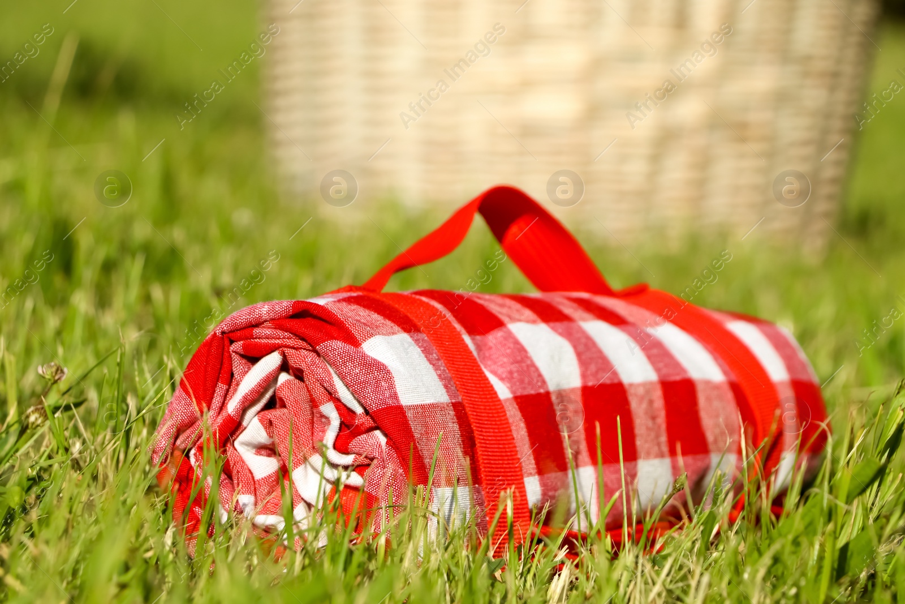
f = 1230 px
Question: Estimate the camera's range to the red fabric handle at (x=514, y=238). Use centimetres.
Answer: Approximately 72.1 centimetres

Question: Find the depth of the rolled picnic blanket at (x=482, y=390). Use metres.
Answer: Approximately 0.582 metres

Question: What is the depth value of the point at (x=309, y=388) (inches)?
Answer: Approximately 23.0 inches

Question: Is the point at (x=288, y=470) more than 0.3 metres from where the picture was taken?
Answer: Yes

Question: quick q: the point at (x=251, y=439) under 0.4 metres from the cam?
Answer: No

